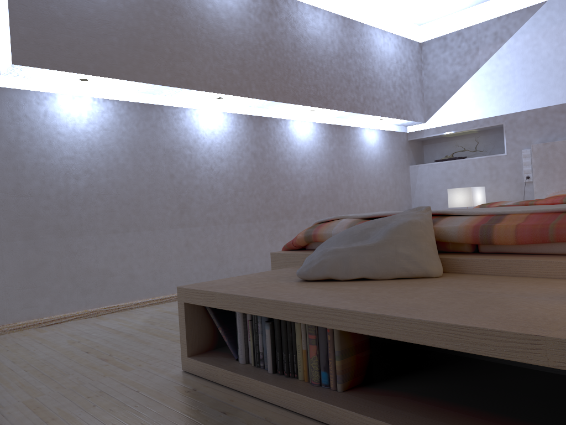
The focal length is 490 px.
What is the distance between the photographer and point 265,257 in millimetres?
3829

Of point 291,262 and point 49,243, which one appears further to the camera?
point 49,243

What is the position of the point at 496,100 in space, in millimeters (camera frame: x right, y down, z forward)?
(1979, -1032, 4540)

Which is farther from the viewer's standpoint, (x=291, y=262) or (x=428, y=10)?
(x=428, y=10)

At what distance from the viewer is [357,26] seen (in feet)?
14.4

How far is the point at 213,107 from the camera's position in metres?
3.55

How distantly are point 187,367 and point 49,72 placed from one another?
182cm

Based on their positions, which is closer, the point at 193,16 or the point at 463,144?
the point at 193,16

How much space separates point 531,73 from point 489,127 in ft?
2.04

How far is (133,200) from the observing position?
3106mm

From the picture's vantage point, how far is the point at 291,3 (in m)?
3.82

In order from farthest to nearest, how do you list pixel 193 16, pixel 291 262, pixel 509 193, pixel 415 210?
pixel 509 193 → pixel 193 16 → pixel 291 262 → pixel 415 210

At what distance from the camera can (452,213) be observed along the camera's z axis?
75.1 inches

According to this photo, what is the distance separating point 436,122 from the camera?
499 centimetres

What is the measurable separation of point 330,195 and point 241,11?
1.71 meters

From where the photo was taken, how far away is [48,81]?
2.79 m

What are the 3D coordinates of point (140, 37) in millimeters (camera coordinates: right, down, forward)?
(-857, -1046, 2940)

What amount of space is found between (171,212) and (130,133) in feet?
1.88

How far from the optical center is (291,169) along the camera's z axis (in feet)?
13.3

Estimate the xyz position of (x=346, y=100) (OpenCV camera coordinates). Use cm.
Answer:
(55, -96, 423)

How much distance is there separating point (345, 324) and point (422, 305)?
0.19 m

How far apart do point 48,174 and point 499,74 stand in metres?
3.89

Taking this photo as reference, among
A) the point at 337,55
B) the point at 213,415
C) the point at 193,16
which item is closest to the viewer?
the point at 213,415
